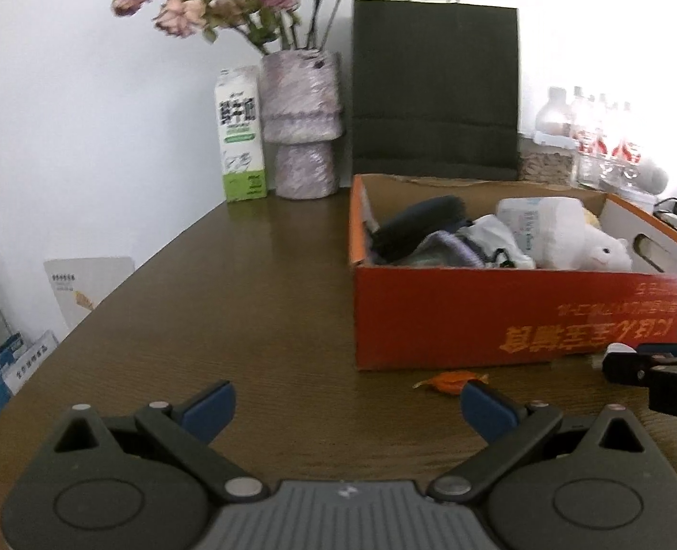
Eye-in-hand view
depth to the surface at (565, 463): 55 mm.
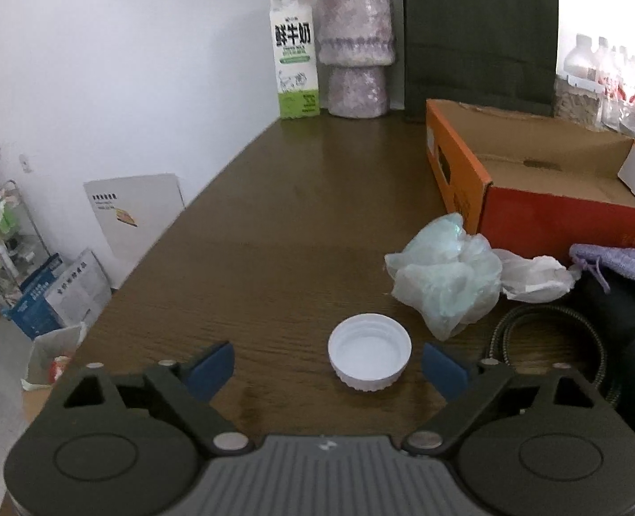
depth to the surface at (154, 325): 204 mm.
